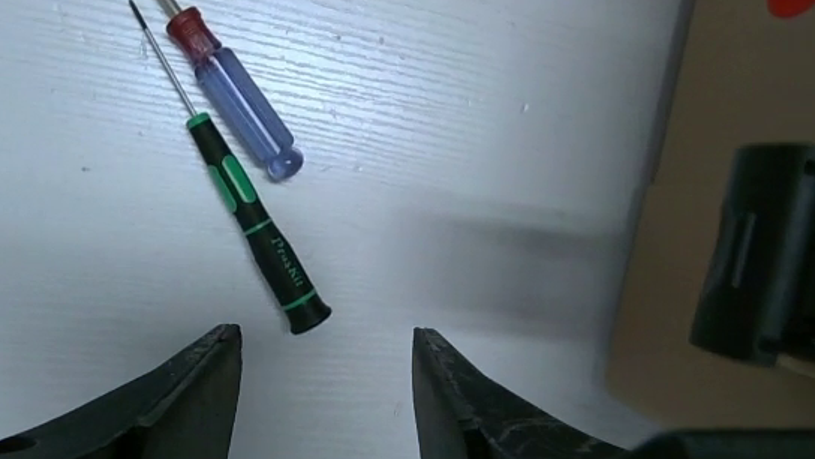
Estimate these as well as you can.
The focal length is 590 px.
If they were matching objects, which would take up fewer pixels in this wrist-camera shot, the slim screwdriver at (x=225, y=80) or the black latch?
the slim screwdriver

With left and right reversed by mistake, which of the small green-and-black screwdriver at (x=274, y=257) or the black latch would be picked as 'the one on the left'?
the black latch

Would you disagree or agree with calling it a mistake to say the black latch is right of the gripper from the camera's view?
disagree

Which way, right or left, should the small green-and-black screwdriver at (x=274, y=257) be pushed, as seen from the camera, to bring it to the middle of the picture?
right

